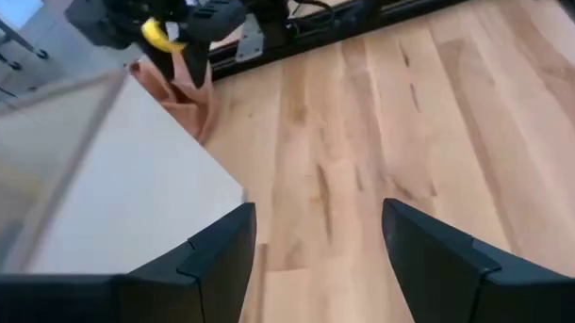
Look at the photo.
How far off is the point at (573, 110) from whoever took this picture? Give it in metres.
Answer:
0.290
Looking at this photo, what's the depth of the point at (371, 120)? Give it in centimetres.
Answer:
37.5
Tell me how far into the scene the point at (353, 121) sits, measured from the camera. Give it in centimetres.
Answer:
38.5
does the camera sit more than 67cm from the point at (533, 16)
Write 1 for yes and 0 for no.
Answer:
0
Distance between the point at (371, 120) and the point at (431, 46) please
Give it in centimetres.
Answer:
14.1
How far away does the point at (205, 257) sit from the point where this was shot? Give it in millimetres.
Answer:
65
